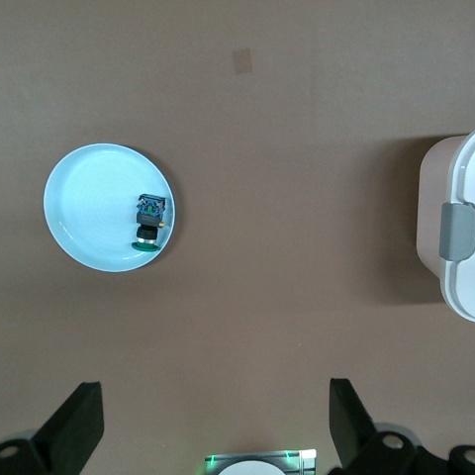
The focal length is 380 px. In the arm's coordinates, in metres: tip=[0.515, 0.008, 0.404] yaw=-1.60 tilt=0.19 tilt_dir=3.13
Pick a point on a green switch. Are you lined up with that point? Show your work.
Green switch: at (149, 221)
Where the gripper would land: (234, 206)
Error right in the image ≈ -0.118 m
Error up in the image ≈ -0.012 m
Image right, in the arm's axes = (cos(yaw), sin(yaw)) = (cos(-1.60), sin(-1.60)) = (-0.029, -1.000)
Image up, in the arm's axes = (-sin(yaw), cos(yaw)) = (1.000, -0.029)
Move = error right * image right + error up * image up = -0.118 * (-0.029, -1.000) + (-0.012) * (1.000, -0.029) = (-0.009, 0.118) m
Goal = tip + move = (0.515, 0.008) + (-0.009, 0.118) = (0.506, 0.126) m
Distance to move = sqrt((-0.009)^2 + 0.118^2) = 0.118 m
Lined up (within 0.02 m)? 0.118 >= 0.02, so no
